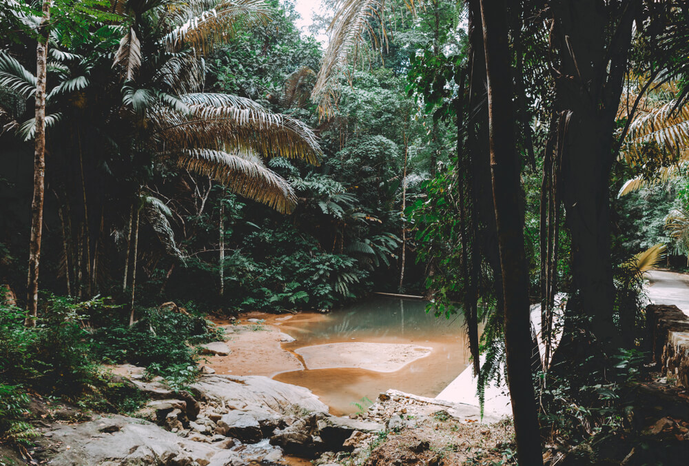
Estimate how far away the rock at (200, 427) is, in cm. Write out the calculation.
Edges: (189, 422), (213, 429)
Actual size ≈ 29.1 cm
Size in pixels = sqrt((213 - 189)^2 + (429 - 422)^2) = 25 px
Focal length ≈ 380 px
Distance from the camera = focal length * actual size / size in pixels = 380 * 29.1 / 25 = 442.3 cm
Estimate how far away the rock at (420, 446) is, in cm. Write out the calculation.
Edges: (408, 446), (429, 446)
Actual size ≈ 18.1 cm
Size in pixels = 429 - 408 = 21 px
Distance from the camera = focal length * actual size / size in pixels = 380 * 18.1 / 21 = 327.5 cm
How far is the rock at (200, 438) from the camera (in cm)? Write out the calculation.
Edges: (188, 434), (211, 440)
Actual size ≈ 27.0 cm
Size in pixels = sqrt((211 - 188)^2 + (440 - 434)^2) = 24 px
Distance from the camera = focal length * actual size / size in pixels = 380 * 27.0 / 24 = 427.5 cm
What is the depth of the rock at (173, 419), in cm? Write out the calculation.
Edges: (174, 408), (174, 430)
Actual size ≈ 24.8 cm
Size in pixels = 430 - 408 = 22 px
Distance from the camera = focal length * actual size / size in pixels = 380 * 24.8 / 22 = 428.4 cm
